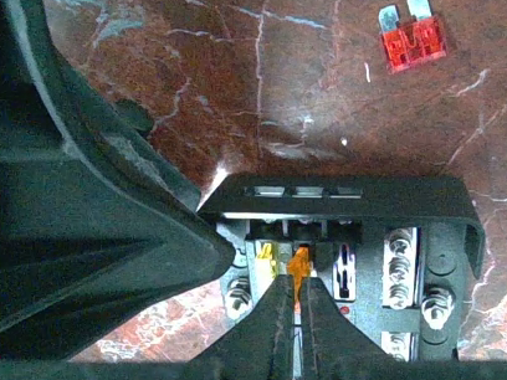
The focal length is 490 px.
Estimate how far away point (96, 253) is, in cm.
11.6
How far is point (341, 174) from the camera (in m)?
0.168
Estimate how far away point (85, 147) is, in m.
0.083
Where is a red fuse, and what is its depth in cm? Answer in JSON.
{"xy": [414, 42], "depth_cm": 14.3}
